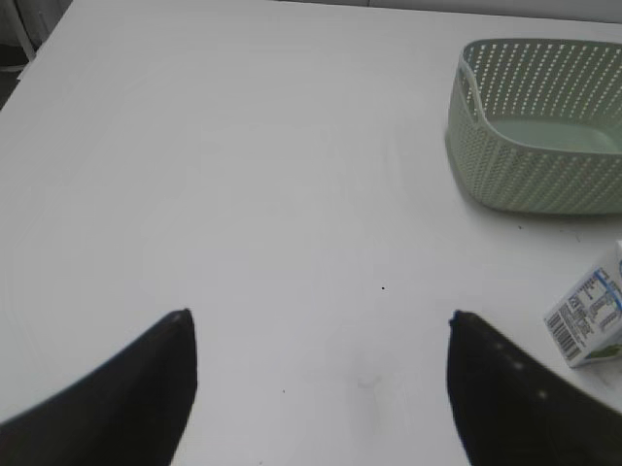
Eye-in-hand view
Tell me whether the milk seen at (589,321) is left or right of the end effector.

right

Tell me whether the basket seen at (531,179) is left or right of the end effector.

right

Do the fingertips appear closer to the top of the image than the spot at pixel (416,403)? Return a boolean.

true

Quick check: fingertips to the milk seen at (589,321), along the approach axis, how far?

163 mm

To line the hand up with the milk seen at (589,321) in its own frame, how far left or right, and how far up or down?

right 171 mm, down 95 mm

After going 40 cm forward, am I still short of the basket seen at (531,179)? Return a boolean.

false

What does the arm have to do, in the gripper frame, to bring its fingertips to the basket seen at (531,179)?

right 166 mm, down 29 mm, forward 262 mm

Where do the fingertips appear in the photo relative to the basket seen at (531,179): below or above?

below

